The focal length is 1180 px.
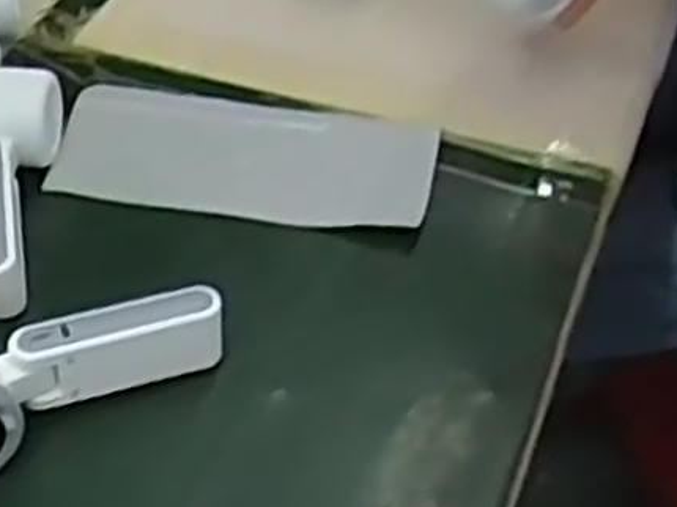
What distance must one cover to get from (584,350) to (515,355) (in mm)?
538

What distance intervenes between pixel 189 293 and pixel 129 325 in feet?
0.113

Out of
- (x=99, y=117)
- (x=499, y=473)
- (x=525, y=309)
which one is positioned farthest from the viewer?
(x=99, y=117)

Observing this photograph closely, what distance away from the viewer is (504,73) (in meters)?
0.740

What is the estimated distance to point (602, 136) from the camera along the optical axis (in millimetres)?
717

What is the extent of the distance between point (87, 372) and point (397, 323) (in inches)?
6.43

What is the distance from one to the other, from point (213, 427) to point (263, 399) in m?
0.028

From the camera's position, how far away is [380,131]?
70.5 cm

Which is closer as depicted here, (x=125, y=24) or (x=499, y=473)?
(x=499, y=473)

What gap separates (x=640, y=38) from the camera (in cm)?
77.0

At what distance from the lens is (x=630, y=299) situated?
1003mm

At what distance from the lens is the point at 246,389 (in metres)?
0.583

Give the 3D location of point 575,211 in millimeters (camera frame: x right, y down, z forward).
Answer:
(129, -23, 657)

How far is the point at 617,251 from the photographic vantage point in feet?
3.227

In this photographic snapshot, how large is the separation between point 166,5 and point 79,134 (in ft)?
0.414

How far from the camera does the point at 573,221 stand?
65.2cm

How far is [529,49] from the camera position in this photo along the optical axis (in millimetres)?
748

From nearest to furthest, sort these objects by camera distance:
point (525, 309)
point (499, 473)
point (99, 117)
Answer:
point (499, 473), point (525, 309), point (99, 117)

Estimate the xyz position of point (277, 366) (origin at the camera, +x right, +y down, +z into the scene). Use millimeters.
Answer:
(-30, 56, 590)

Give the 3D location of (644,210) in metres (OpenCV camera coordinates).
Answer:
(0.237, -0.034, 0.934)

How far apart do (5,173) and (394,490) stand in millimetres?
268

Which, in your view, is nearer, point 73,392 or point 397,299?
point 73,392
